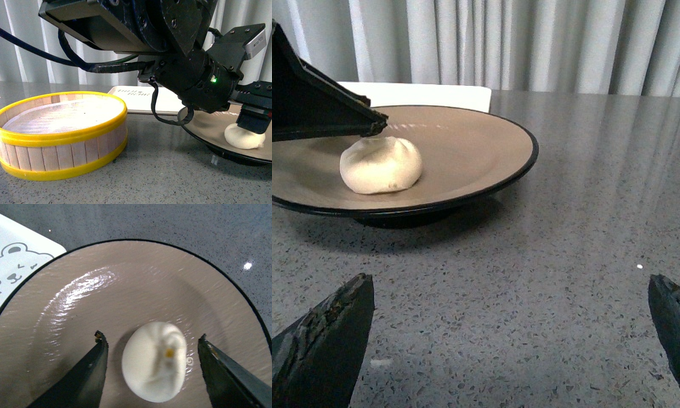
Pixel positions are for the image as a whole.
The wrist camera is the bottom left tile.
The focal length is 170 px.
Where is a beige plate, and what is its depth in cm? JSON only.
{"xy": [127, 280], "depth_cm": 18.3}
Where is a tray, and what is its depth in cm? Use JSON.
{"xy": [19, 259], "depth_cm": 24.4}
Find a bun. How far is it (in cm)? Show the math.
Location: (153, 360)
Endpoints: (121, 361), (186, 363)
Size in the image = √((186 - 121)² + (363 - 361)²) = 65 px
Real size ≈ 4.7 cm
Depth = focal length · real size / size in the image = 170 · 4.7 / 65 = 12.3 cm
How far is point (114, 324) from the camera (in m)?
0.162
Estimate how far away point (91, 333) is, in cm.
15.7
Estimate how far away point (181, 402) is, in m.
0.119
